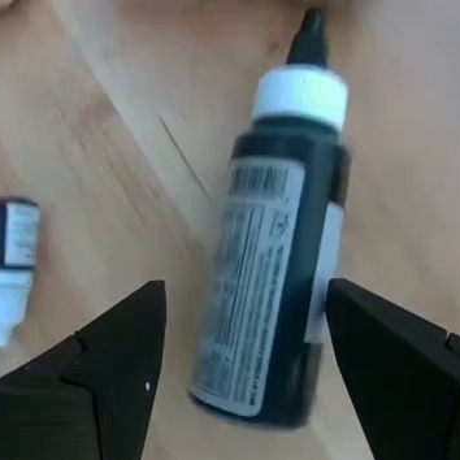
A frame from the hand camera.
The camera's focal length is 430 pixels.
1. If this image were rotated 180 degrees, which side of the small dark dropper bottle at (3, 261) would the gripper be on, right or left?
A) left B) right
A
2. If someone pokes the right side of the white cap at (300, 96) from the camera's perspective, does it slide closer or farther with respect to the small dark dropper bottle at (3, 261)?
A) closer B) farther
A
